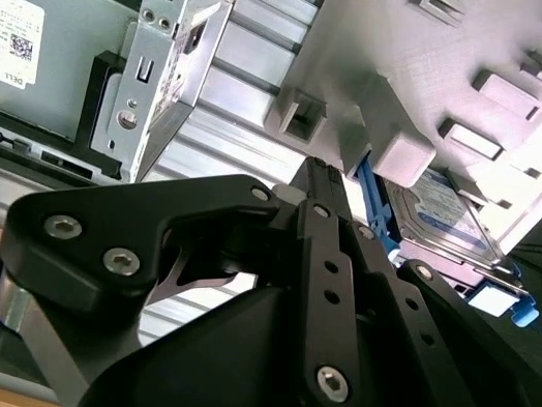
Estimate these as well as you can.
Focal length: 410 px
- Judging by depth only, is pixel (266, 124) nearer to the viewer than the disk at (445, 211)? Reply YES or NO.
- NO
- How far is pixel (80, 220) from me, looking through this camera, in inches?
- 3.1 inches
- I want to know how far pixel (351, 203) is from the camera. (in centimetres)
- 41.3 centimetres
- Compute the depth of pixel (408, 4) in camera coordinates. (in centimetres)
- 31.1 centimetres
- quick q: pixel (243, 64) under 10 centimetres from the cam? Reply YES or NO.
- NO
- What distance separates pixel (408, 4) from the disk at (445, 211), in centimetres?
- 16.1 centimetres
